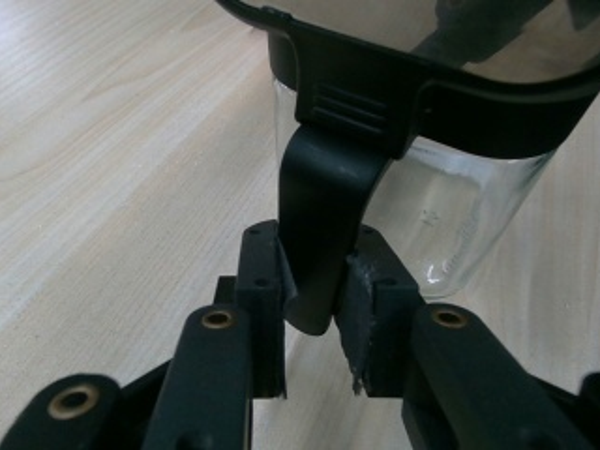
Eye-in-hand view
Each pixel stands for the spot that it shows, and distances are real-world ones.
distance point 389,276 to point 366,377 = 2.1 cm
further back: point 389,276 or point 445,297 = Point 445,297
distance from camera to point 366,377 = 8.0 cm
distance between point 347,81 and point 139,257 = 11.7 cm
point 347,81 z-depth = 6.2 cm
point 165,150 z-depth = 18.9 cm
